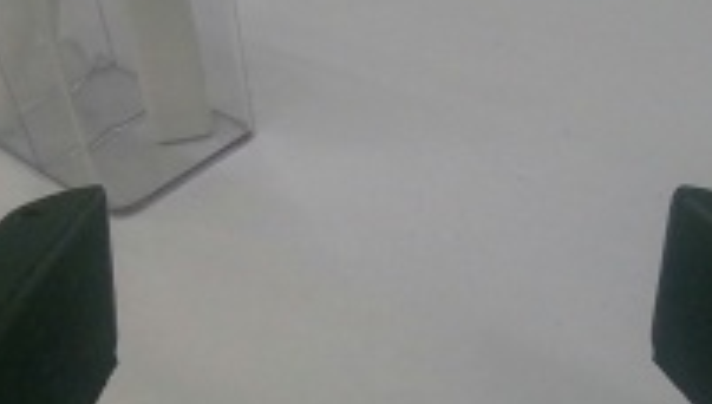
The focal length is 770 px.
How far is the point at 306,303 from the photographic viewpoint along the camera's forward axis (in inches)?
7.57

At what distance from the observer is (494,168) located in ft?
0.762

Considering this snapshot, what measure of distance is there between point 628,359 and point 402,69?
5.70 inches

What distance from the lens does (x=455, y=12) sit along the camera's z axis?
0.319 metres

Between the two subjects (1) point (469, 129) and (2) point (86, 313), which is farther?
(1) point (469, 129)

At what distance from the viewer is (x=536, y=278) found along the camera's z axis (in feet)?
0.641

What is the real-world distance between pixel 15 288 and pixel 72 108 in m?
0.140

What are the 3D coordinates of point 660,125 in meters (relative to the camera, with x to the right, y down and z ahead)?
(0.095, -0.024, 0.246)

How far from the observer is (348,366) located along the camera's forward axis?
0.175m

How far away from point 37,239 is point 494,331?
0.124m

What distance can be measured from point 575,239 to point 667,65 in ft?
0.338

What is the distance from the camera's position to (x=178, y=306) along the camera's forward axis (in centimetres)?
19.2

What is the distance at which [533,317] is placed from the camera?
18.5 cm

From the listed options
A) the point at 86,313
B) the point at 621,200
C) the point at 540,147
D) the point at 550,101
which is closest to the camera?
the point at 86,313

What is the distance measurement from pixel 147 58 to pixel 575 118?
0.136m

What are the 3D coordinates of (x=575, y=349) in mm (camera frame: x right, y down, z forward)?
(49, 33, 177)

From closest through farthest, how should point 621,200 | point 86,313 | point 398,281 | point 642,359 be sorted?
point 86,313
point 642,359
point 398,281
point 621,200

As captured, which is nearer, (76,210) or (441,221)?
(76,210)

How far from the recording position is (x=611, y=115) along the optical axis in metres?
0.252

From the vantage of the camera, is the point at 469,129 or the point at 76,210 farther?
the point at 469,129

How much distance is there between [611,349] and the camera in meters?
0.176

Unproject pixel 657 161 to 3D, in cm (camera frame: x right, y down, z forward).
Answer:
(8.8, -1.2, 23.2)

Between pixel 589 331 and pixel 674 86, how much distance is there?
0.395 ft
